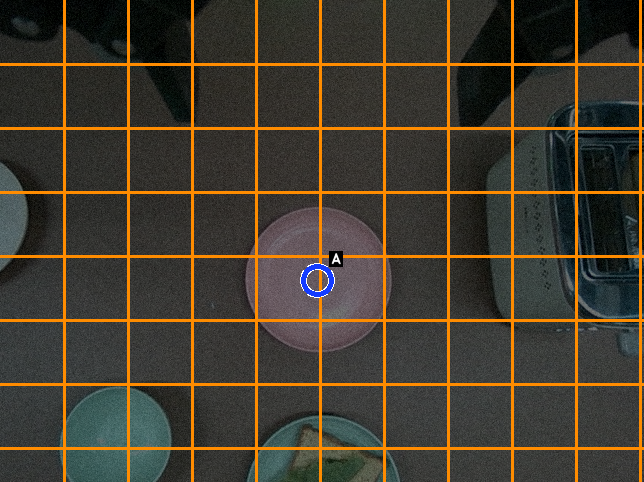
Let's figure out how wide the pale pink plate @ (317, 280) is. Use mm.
202 millimeters.
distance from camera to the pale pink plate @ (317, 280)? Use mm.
624 millimeters.
